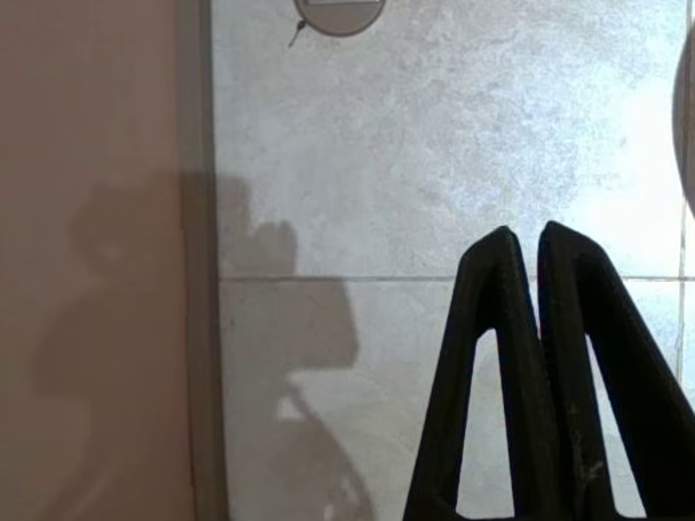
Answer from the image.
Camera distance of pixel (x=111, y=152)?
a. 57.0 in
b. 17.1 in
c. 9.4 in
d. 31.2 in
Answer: b
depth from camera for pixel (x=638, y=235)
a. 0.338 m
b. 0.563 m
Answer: b
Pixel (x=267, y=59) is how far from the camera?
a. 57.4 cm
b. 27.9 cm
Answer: a
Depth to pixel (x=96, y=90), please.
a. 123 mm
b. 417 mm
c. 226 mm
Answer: b
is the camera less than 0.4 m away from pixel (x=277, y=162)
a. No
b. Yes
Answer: a
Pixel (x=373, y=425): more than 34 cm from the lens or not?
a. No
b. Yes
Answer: b
